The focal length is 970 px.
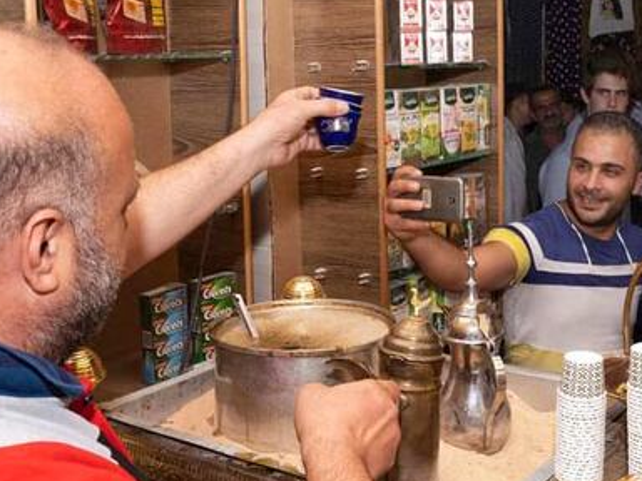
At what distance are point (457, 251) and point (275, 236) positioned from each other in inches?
27.1

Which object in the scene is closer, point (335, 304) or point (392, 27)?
point (335, 304)

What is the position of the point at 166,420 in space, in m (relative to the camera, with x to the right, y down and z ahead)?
(-0.27, 0.32, 1.80)

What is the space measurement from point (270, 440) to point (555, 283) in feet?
4.40

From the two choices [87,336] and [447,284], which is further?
[447,284]

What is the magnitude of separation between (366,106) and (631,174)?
0.81 meters

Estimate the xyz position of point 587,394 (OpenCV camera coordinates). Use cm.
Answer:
(37, 21, 131)

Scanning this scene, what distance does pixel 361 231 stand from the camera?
300cm

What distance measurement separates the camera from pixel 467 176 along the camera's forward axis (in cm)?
349

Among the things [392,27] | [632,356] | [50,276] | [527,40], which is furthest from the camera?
[527,40]

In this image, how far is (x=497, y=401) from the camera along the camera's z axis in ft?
5.01

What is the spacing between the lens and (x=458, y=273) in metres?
2.59

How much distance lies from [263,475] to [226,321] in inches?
13.8

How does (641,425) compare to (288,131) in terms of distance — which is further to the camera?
(288,131)

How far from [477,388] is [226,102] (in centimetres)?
154

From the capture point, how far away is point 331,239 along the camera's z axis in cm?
306

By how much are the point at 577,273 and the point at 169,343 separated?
1.14 m

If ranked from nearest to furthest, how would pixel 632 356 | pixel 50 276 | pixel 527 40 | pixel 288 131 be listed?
pixel 50 276 < pixel 632 356 < pixel 288 131 < pixel 527 40

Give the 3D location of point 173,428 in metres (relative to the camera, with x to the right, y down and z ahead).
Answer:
(-0.24, 0.32, 1.69)

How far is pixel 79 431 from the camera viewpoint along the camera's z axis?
3.52ft

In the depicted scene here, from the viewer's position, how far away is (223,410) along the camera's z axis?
5.32 feet

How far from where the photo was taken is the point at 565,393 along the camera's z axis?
1.33 meters

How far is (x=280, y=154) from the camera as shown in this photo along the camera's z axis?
2132mm
